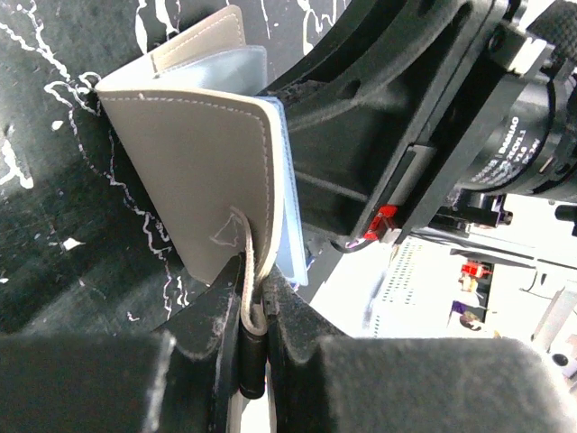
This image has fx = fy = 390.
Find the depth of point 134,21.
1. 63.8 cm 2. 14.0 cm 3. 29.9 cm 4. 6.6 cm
2
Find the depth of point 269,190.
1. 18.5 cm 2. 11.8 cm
2
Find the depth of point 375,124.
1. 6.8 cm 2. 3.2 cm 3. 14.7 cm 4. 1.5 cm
3
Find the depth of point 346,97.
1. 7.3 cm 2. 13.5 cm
2
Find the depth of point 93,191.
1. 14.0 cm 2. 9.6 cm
1
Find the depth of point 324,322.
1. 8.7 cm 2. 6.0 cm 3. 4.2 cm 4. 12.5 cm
1
